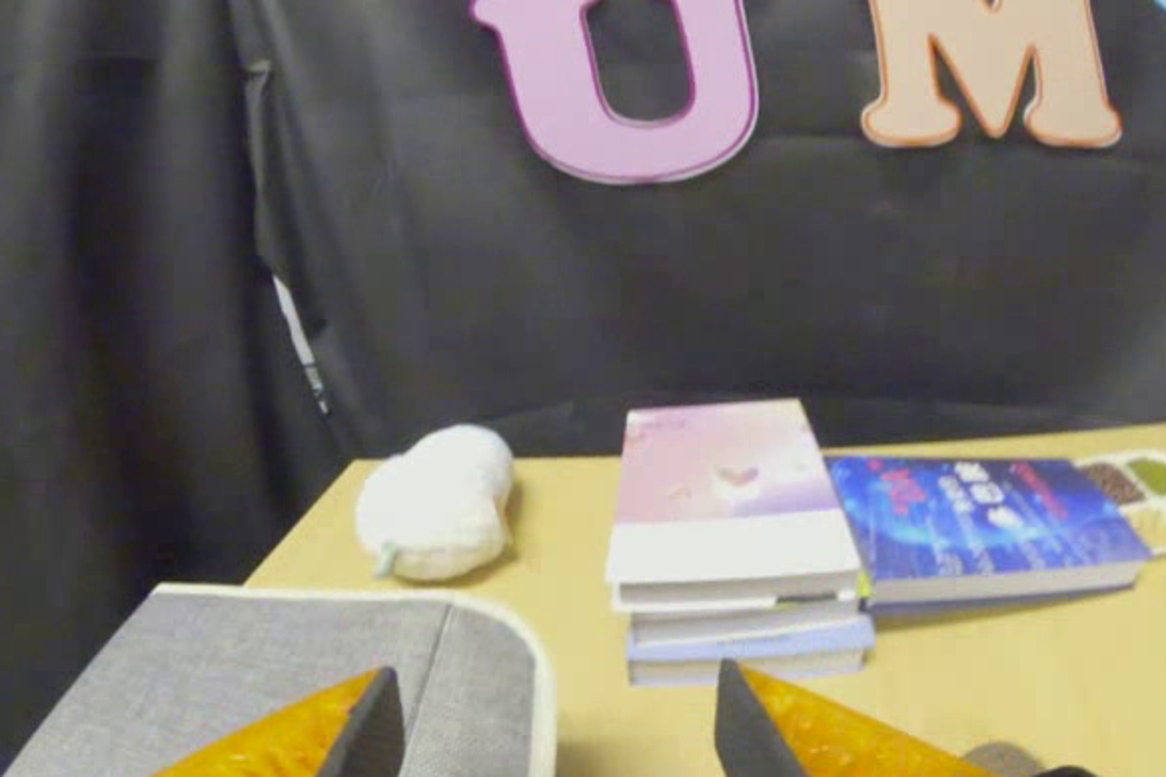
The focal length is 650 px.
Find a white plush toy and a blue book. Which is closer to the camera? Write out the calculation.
White plush toy: at (428, 516), depth ≈ 52.0 cm
Blue book: at (979, 532), depth ≈ 43.4 cm
Comparison: 43.4 < 52.0
Closer: blue book
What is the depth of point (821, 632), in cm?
40.8
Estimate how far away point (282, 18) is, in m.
0.632
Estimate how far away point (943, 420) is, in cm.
77.8
